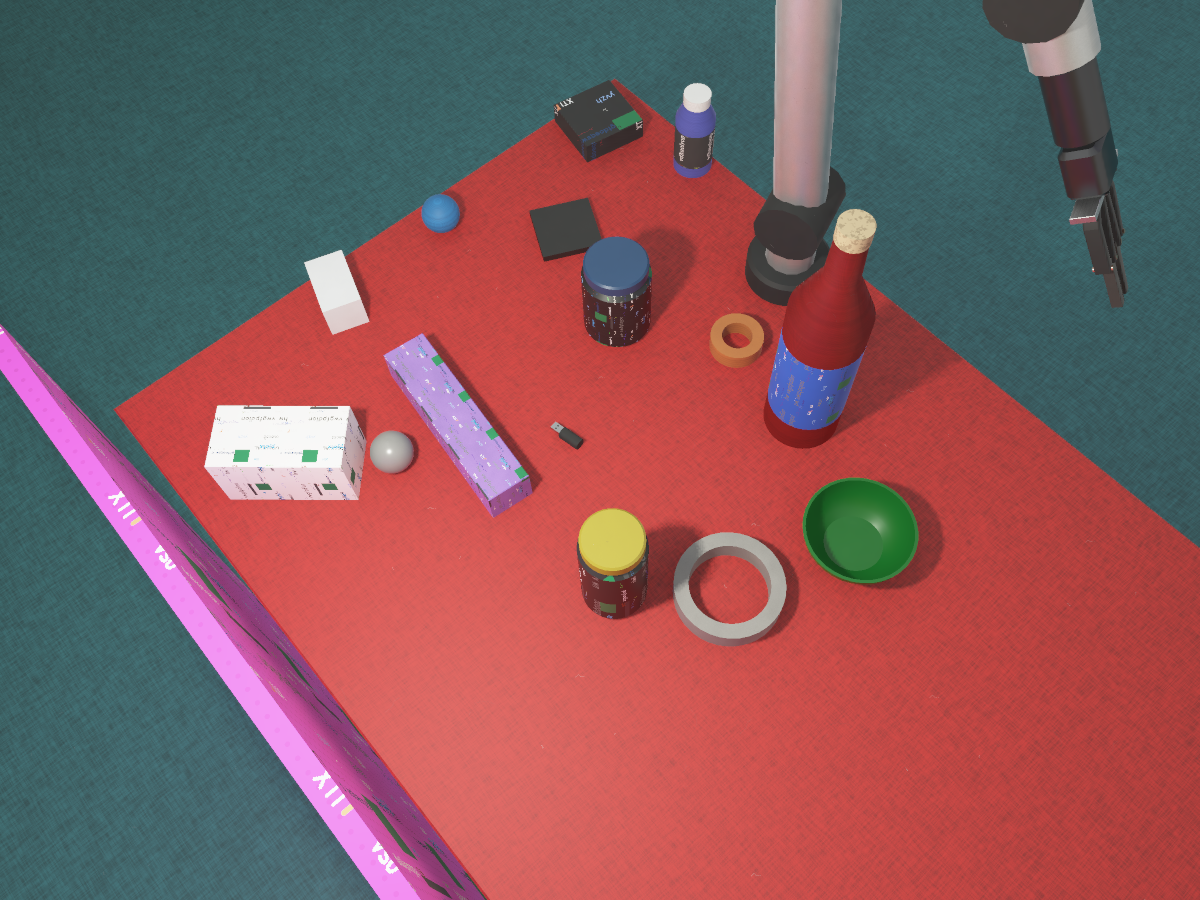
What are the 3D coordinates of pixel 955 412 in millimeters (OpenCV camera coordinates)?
(362, -38, 1075)

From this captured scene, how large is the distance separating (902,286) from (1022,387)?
275 millimetres

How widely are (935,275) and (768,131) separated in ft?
1.463

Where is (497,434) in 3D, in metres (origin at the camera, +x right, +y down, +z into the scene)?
(-0.100, -0.015, 1.030)

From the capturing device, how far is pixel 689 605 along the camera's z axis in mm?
963

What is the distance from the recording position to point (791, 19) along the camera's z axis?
2.783 feet

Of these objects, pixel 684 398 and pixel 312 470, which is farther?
pixel 684 398

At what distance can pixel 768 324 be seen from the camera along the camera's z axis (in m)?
1.130

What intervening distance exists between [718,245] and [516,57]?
3.908 ft

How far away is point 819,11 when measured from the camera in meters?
0.836

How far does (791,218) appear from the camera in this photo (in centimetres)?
102.4

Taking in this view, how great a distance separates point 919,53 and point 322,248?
1.260 m

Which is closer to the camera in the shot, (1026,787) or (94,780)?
(1026,787)

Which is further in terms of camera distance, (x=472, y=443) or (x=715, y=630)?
(x=472, y=443)

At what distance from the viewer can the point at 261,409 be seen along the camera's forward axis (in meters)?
1.012

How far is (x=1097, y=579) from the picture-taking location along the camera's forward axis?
0.989m

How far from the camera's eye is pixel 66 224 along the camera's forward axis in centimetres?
200.2
